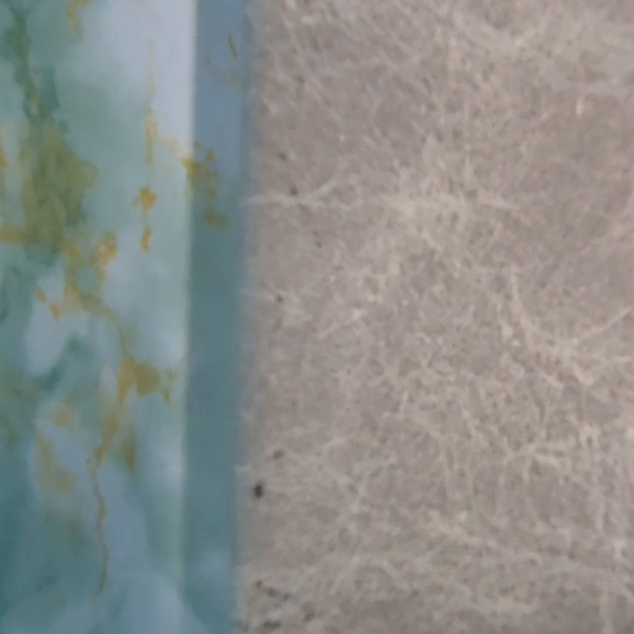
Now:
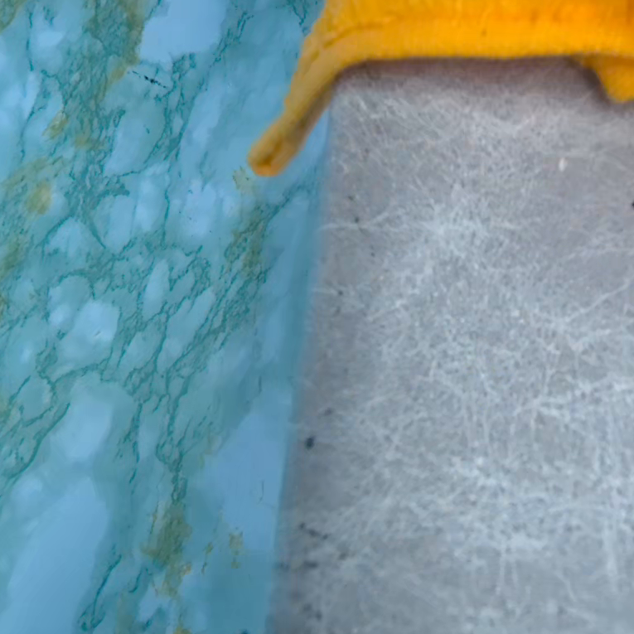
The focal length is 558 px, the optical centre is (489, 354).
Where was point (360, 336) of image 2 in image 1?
moved
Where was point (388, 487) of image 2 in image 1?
moved
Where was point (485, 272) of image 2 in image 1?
moved
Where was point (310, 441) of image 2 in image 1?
moved
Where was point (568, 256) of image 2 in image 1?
moved
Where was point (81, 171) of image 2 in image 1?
out of view
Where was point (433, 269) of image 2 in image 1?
moved
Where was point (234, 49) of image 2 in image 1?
out of view
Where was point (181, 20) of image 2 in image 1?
out of view
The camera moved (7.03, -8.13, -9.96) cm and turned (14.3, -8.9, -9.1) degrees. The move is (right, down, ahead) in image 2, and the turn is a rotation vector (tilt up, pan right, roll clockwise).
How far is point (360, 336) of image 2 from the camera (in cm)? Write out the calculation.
Match in image 1: it moved, so can't triangulate
Depth by eye ≈ 8.3 cm
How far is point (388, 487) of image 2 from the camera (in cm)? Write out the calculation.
Match in image 1: it moved, so can't triangulate
Depth by eye ≈ 7.8 cm
